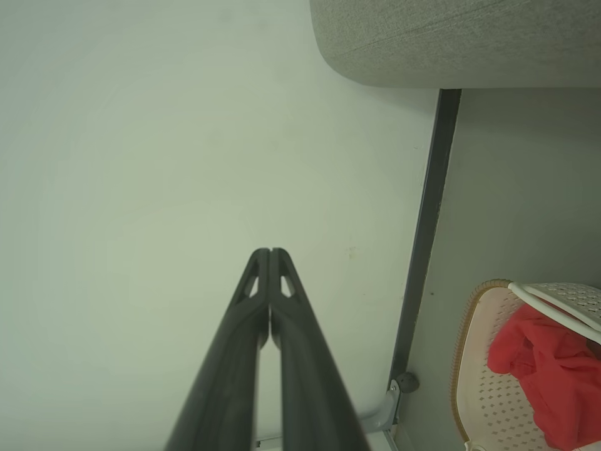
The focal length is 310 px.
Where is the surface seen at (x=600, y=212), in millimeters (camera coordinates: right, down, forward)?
(388, -17, 400)

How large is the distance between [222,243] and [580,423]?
59.6cm

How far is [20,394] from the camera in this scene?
0.633 metres

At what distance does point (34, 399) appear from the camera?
2.129 feet

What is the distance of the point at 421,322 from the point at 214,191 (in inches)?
24.64

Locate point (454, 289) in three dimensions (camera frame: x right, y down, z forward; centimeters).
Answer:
(34.0, 14.2, 68.4)

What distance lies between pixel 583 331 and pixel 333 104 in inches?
18.91

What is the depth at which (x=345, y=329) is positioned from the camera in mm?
805

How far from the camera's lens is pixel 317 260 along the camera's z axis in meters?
0.702

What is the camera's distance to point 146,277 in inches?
24.55

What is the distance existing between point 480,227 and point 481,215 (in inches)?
0.86

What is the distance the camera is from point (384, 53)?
1.008 ft

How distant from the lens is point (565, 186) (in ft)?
1.454

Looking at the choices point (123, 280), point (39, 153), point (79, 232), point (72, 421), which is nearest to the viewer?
point (39, 153)

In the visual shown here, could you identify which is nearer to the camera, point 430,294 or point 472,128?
point 472,128

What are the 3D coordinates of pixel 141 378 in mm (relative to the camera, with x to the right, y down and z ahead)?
(-401, 385, 718)

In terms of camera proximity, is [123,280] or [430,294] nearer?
[123,280]

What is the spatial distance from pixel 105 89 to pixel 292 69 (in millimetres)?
305

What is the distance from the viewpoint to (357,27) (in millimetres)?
314

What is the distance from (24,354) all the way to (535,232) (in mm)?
1017

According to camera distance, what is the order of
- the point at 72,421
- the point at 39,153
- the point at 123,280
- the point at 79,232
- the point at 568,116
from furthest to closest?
the point at 72,421
the point at 123,280
the point at 79,232
the point at 39,153
the point at 568,116

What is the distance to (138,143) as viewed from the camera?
0.524 m

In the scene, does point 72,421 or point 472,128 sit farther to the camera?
point 72,421
